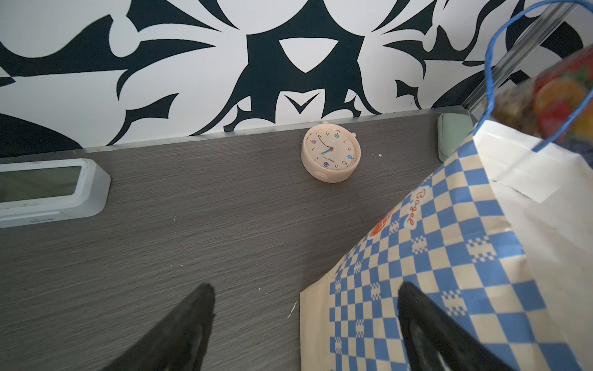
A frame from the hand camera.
Query: What does the round cream plastic alarm clock measure across? Round it. Say it as you would aloud.
Result: Twelve centimetres
Query: How far away does the round cream plastic alarm clock sit from the point where this was shot? Round it. Say it as you would aloud.
Result: Forty-three centimetres
Query: Give me the range from the camera to the mint green oblong case. Round it. Say it as you would aloud.
Result: Fifty-one centimetres
